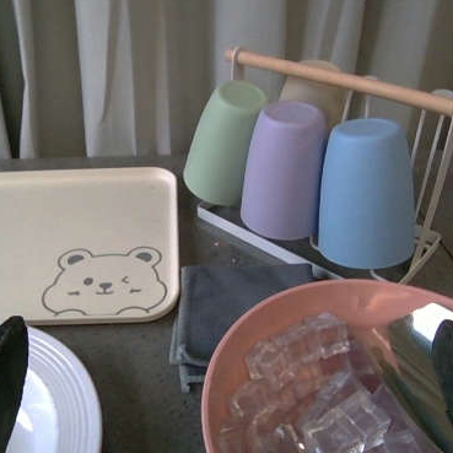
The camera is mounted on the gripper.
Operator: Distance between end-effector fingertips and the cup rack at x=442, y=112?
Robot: 14.0 in
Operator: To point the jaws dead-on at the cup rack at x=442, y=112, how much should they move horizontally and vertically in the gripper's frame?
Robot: right 7.4 in / down 1.8 in
